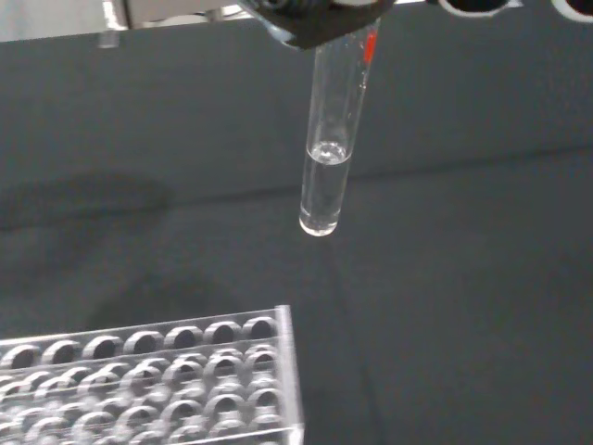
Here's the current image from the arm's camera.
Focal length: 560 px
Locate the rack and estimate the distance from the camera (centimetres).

column 149, row 375, 39.2 centimetres

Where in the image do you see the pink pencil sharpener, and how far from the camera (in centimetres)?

not in the image

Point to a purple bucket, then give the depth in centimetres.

no purple bucket in view

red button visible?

nope

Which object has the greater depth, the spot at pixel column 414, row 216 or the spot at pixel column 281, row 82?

the spot at pixel column 281, row 82

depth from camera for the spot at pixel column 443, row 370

~42.0 centimetres

